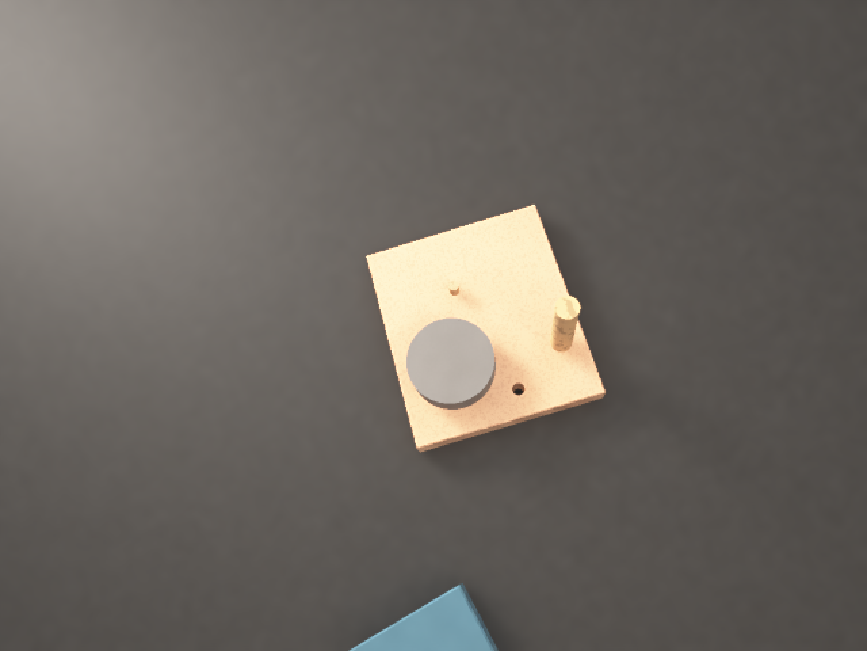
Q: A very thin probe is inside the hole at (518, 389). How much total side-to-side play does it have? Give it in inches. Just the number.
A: 0.2
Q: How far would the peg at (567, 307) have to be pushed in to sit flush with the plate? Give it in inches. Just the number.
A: 1.7
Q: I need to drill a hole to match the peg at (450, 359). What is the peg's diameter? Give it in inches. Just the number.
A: 1.5
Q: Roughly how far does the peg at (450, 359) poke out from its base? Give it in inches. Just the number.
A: 0.5
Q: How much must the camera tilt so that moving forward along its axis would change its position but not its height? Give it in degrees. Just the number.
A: 70
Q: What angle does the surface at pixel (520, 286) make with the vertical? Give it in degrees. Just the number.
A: 90
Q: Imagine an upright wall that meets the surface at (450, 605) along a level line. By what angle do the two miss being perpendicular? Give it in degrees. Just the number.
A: 0
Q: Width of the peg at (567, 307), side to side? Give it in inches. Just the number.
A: 0.4
